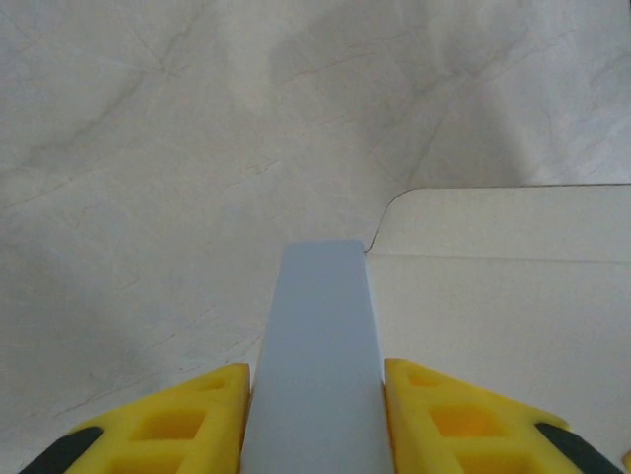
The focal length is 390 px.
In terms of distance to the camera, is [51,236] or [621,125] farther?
[621,125]

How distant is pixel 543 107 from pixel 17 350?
42.9cm

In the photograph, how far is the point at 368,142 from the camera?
0.259 metres

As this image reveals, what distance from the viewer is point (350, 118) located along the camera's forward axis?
251 mm

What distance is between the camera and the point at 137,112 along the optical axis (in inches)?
7.45

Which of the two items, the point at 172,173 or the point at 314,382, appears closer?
the point at 314,382

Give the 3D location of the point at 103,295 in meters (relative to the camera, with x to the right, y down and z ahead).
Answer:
(-0.100, 0.028, 0.187)

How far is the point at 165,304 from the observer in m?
0.201

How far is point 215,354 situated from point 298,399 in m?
0.146

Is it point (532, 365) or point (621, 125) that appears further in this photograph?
point (621, 125)

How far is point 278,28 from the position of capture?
0.222 m

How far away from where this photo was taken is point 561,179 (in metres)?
0.379

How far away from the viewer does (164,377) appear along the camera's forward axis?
0.203 metres

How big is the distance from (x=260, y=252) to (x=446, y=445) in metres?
0.177

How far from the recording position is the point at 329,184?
0.246m

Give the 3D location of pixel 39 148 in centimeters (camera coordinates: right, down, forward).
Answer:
(-12.0, -4.0, 17.1)

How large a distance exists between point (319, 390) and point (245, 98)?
17.6cm

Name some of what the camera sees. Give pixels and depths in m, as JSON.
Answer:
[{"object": "grey-blue strip", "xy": [320, 296], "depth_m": 0.119}]
